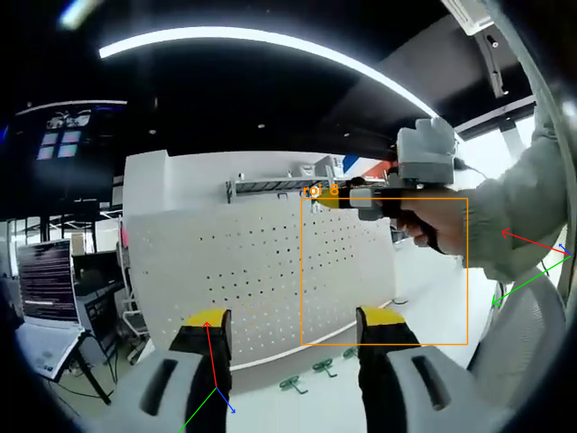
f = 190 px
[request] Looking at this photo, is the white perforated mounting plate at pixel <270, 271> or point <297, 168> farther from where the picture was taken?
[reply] point <297, 168>
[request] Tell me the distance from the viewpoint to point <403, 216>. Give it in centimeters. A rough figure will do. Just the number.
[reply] 20
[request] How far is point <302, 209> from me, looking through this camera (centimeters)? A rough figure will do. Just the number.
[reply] 44
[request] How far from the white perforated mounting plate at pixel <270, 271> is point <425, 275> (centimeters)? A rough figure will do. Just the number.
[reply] 70
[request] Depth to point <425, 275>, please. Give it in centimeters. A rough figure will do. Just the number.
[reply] 67
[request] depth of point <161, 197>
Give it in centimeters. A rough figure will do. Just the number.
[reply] 217
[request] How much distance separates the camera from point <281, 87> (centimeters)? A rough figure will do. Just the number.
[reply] 209
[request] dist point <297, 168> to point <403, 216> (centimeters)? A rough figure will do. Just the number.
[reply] 297
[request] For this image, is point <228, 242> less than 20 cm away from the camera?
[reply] No.
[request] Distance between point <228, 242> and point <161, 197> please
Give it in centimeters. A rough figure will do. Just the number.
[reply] 248
